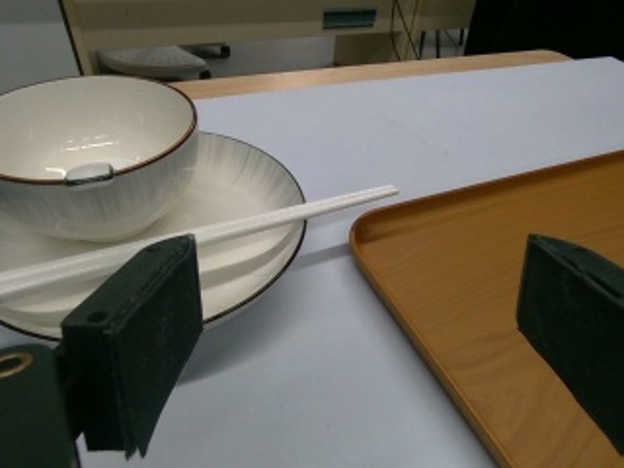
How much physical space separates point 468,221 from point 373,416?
0.531ft

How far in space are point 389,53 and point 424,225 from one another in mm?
1558

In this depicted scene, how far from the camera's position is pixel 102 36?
3.821 feet

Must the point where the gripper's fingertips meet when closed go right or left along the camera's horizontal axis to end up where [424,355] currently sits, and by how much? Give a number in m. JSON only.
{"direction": "right", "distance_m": 0.044}

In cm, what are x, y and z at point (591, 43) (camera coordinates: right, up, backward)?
(74.9, 50.9, -111.5)

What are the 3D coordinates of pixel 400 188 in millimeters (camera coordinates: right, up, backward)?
(68, 35, -324)

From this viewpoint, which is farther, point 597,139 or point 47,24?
point 47,24

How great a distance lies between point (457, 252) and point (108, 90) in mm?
238

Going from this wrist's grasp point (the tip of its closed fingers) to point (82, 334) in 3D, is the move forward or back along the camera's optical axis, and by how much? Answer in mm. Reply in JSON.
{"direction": "back", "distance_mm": 50}

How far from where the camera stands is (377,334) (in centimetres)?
22.2

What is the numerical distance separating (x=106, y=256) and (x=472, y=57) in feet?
1.931

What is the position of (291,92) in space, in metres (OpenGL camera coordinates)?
(-0.021, 0.147, -0.439)

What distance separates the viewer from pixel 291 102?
0.423m

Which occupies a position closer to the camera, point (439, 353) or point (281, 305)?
point (439, 353)

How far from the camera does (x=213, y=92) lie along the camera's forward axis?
17.52 inches

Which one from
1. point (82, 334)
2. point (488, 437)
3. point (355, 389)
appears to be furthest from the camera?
point (355, 389)

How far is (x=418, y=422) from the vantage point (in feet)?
0.615

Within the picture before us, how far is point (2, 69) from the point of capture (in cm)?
109.8

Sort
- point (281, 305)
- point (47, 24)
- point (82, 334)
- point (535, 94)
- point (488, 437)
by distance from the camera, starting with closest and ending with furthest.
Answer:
point (82, 334)
point (488, 437)
point (281, 305)
point (535, 94)
point (47, 24)

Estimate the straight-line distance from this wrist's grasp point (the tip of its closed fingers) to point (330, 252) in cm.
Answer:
15.2

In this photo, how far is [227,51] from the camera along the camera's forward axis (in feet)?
6.589

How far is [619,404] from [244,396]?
0.501ft

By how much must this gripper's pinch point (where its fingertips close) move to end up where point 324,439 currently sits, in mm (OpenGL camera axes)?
(-5, -80, -66)

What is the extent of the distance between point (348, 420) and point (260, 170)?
16.8cm

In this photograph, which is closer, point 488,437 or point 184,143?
point 488,437

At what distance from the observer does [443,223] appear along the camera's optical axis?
29.1 cm

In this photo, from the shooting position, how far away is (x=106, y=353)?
0.208 ft
